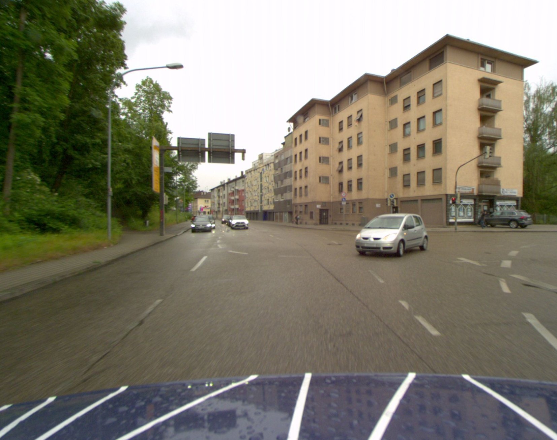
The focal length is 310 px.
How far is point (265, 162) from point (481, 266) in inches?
2742

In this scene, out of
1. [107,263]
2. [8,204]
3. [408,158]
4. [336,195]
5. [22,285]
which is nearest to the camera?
[22,285]

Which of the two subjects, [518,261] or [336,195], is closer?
[518,261]

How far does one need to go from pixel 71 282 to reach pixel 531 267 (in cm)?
1329

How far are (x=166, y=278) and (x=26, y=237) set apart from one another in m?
7.99

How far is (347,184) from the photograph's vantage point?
134 ft

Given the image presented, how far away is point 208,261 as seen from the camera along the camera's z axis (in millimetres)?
11392

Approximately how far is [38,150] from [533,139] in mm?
60751

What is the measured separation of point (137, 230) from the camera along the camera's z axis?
28.0 meters

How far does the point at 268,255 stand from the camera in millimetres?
12126

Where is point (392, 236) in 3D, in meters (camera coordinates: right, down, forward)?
(4.18, 0.61, 10.75)

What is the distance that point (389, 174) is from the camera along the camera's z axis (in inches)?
1416

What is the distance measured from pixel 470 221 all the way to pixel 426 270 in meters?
25.0

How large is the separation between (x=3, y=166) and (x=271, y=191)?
56.8m

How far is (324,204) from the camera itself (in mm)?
44455

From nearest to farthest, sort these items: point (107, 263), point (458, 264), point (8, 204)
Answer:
1. point (458, 264)
2. point (107, 263)
3. point (8, 204)

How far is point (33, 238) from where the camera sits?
13.1m

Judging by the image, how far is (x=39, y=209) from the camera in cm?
1516

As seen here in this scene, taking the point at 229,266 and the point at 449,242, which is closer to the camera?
the point at 229,266

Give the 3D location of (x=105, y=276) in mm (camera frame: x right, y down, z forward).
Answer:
(-4875, 1625, 9348)

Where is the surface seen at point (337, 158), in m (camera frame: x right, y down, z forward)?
(8.68, -8.86, 43.39)

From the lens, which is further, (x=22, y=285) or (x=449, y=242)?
(x=449, y=242)

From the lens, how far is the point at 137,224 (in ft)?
94.5
